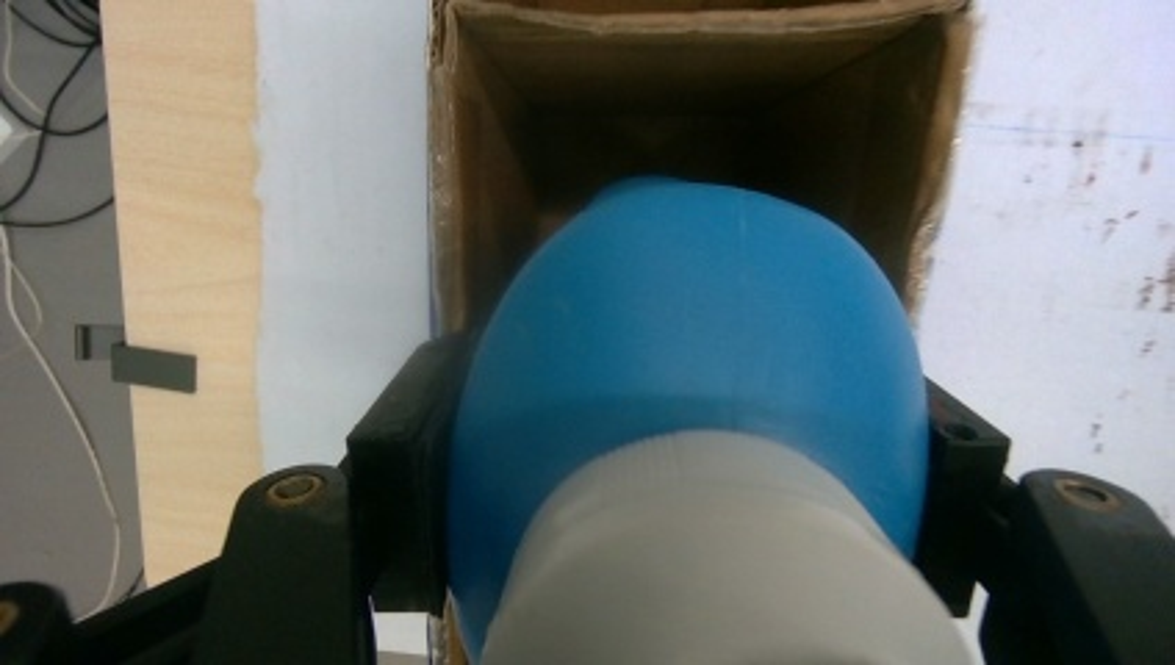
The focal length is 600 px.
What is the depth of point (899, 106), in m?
0.126
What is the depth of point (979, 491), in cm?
7.1
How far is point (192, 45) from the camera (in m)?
0.285
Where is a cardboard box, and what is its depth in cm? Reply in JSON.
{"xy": [561, 59], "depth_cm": 14.2}
